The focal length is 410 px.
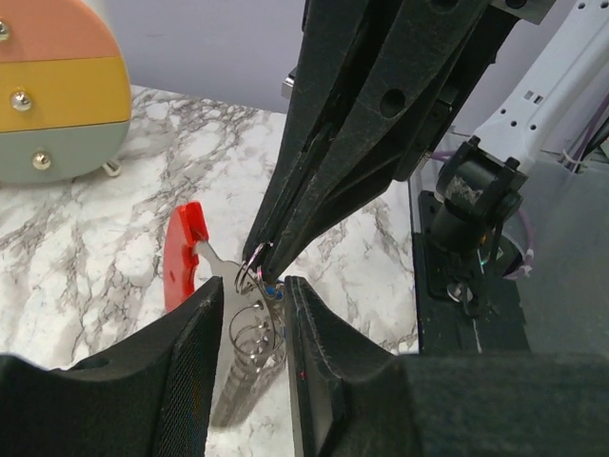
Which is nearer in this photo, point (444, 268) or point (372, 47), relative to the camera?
point (372, 47)

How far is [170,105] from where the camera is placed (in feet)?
2.34

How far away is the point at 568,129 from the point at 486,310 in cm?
43.8

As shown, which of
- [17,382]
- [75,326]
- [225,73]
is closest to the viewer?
[17,382]

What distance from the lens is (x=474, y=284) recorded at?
1.702ft

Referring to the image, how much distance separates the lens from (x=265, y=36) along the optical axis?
2.309 ft

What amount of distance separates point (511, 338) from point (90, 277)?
47.5 cm

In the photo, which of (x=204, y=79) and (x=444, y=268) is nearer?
(x=444, y=268)

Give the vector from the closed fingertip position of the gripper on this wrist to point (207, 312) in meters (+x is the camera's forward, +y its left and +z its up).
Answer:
(-0.042, 0.007, -0.002)

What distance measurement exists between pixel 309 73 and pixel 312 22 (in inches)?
0.63

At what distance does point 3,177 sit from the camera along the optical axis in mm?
480

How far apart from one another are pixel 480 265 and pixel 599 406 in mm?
551

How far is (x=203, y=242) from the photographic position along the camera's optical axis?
168mm

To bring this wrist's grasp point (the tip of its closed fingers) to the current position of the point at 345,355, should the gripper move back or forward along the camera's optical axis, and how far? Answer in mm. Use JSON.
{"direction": "back", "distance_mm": 70}

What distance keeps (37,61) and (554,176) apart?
78.0 centimetres

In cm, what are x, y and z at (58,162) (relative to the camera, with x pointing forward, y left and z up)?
(49.4, 30.9, 8.3)

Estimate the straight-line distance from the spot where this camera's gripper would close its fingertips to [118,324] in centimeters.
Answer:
32.2

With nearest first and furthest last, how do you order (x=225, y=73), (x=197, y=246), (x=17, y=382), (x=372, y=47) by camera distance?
(x=17, y=382)
(x=372, y=47)
(x=197, y=246)
(x=225, y=73)

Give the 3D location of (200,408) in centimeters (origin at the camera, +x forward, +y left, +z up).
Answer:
(9.6, 2.5, -4.3)

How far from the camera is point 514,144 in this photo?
0.44 metres

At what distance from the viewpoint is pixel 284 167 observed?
0.503 feet

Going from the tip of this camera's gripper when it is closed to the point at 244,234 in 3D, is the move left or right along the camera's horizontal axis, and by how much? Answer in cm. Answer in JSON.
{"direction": "left", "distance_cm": 6.0}

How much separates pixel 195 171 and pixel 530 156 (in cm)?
42.3

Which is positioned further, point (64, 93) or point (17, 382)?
point (64, 93)

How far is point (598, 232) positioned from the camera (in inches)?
25.18

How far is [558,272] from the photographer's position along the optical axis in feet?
1.85

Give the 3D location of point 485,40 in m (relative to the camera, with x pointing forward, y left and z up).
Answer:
(0.151, -0.064, 0.067)
